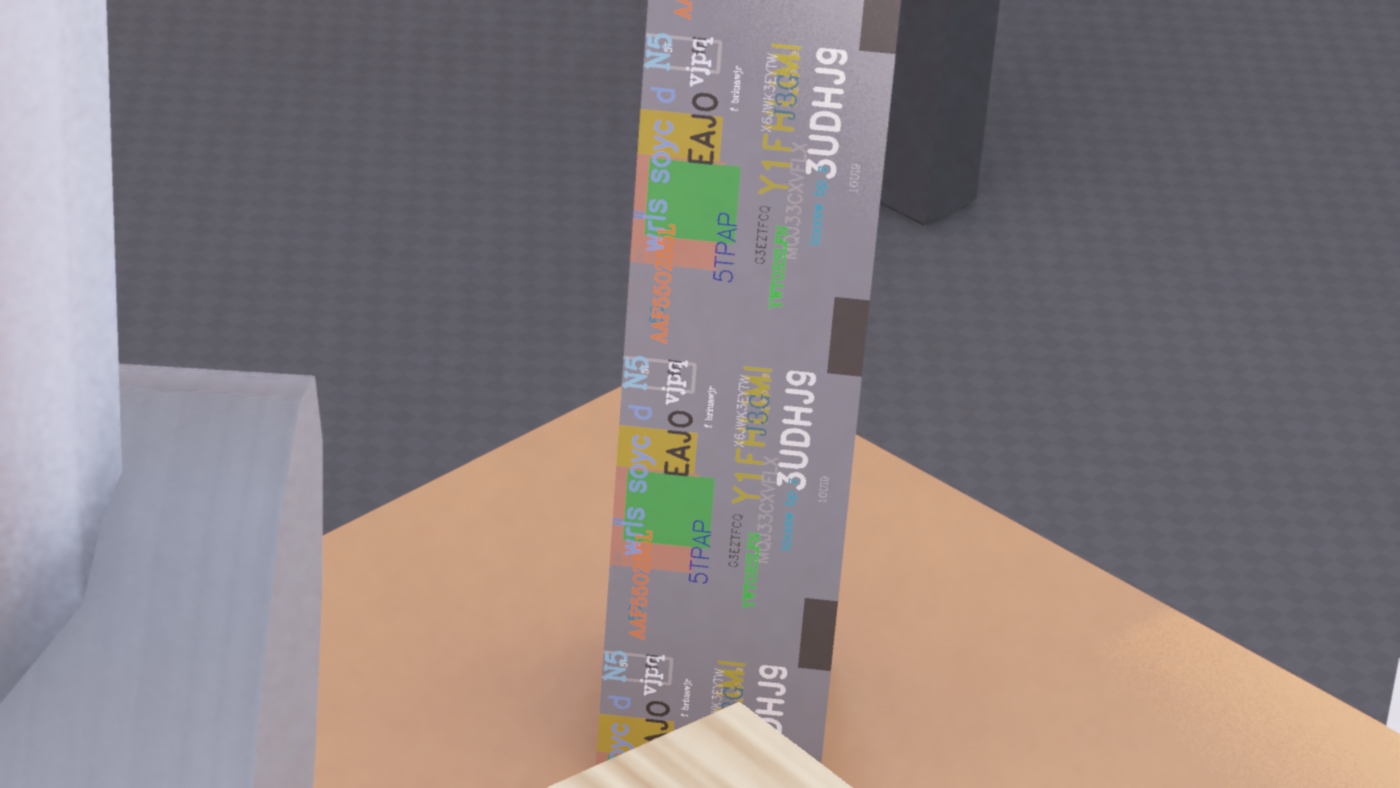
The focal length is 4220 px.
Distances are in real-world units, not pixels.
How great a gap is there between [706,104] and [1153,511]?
1505 mm

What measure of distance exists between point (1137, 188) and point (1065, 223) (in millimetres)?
65

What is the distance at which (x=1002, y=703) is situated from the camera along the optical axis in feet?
2.548

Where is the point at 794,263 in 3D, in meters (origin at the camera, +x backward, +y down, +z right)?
(-0.692, -0.021, 0.015)

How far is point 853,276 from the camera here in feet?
2.271

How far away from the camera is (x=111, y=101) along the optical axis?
8.049 ft

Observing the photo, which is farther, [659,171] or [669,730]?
[669,730]

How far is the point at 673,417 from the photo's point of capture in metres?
0.710

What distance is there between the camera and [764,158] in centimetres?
68.2

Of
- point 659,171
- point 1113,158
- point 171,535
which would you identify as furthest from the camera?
point 1113,158

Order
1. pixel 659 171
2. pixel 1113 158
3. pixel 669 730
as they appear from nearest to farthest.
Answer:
pixel 659 171, pixel 669 730, pixel 1113 158

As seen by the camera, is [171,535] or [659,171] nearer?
[171,535]

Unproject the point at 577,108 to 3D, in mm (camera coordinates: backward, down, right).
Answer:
(-2485, -168, -72)

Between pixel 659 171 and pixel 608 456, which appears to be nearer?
pixel 659 171

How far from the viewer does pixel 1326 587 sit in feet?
6.932

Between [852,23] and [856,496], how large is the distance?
18.2cm

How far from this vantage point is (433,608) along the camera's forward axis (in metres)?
0.790

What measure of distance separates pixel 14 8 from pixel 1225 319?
6.539 ft

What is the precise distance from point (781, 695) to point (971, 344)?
1558 millimetres

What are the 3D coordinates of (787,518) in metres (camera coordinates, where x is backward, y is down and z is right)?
(-0.718, 0.021, 0.015)

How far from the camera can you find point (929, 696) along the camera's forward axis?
0.777 meters

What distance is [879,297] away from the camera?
232.4 cm

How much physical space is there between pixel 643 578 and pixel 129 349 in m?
1.527
